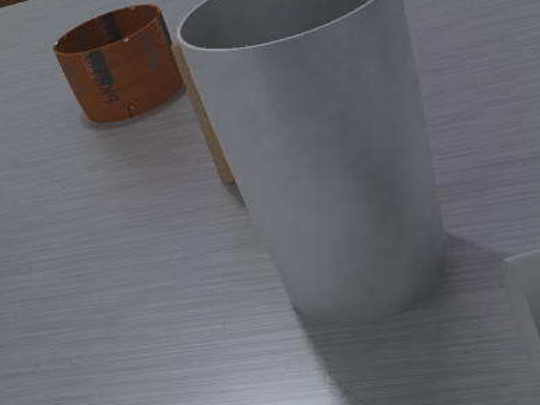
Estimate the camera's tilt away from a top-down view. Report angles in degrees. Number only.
59
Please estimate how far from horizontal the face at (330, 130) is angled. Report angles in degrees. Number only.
88
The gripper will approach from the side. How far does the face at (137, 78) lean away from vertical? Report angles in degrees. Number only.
2
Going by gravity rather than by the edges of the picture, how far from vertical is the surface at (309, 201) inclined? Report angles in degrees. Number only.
3
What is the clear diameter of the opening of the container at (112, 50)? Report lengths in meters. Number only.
0.06
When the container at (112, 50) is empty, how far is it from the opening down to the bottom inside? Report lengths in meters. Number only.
0.04
